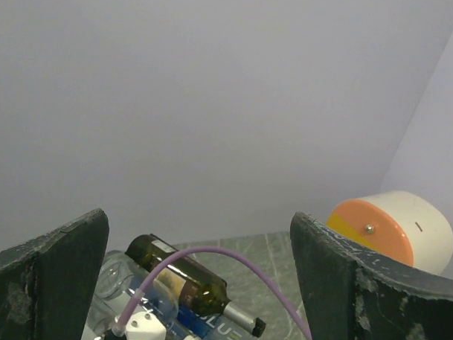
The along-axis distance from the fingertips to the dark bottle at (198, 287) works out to 0.122 meters.
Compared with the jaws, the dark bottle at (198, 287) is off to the left.
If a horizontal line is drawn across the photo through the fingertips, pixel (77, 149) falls above it.
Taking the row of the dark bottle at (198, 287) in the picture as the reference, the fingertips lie above it.
